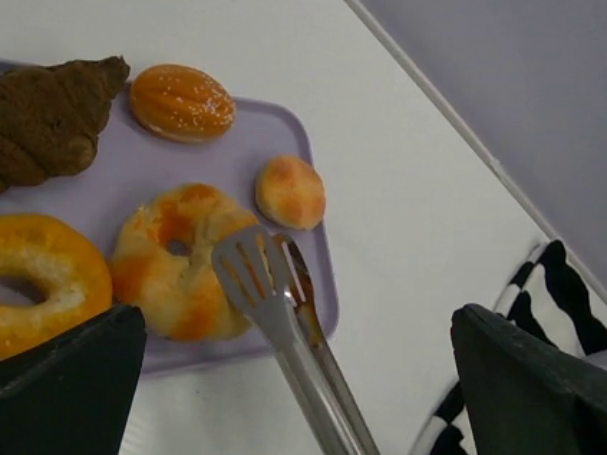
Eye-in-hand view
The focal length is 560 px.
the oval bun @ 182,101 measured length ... 78 millimeters
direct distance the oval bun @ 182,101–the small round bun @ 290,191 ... 112 millimeters
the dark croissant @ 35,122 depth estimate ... 333 millimeters
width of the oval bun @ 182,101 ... 55 millimeters
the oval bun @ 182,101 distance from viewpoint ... 404 millimeters
